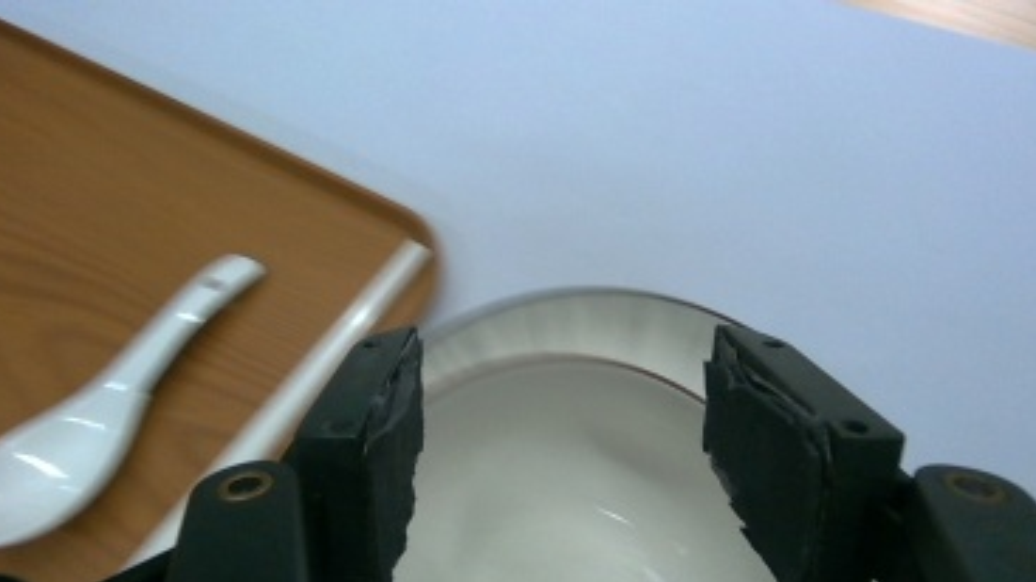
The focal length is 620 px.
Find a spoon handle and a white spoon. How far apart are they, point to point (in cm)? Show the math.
Spoon handle: at (134, 374), depth ≈ 23.0 cm
White spoon: at (38, 473), depth ≈ 20.9 cm
Difference in the image plane ≈ 3.9 cm
Depth difference = 23.0 - 20.9 = 2.1 cm
Total distance = √(difference in the image plane² + depth difference²) = √(3.9² + 2.1²) = 4.4 cm
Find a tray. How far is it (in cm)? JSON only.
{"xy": [91, 190], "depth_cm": 29.4}
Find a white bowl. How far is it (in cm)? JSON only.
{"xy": [582, 572], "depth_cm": 19.3}
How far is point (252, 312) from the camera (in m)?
0.253
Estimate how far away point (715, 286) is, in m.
0.245
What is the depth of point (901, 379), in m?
0.221
